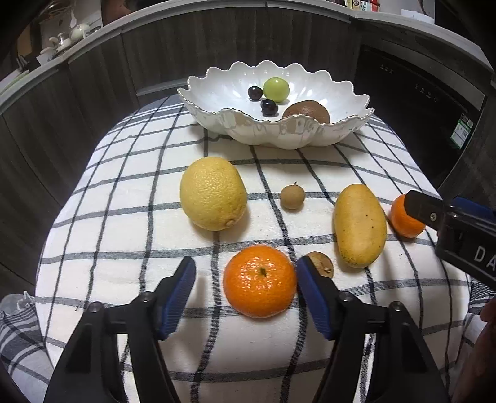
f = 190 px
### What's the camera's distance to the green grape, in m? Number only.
0.277

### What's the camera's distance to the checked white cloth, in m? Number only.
0.172

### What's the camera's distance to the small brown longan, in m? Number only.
0.119

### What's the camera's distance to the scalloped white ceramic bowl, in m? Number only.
0.173

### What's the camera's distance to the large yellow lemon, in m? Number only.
0.129

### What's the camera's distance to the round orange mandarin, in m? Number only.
0.101

